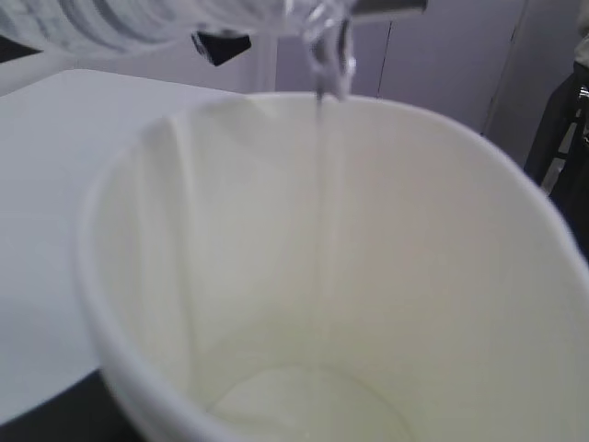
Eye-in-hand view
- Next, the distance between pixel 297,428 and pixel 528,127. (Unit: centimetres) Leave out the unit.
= 140.5
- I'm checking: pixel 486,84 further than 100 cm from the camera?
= yes
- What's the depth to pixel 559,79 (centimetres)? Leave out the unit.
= 128.7
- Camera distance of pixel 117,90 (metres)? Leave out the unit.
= 0.593
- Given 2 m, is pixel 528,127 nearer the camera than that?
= yes
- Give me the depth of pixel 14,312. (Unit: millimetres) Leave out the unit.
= 271
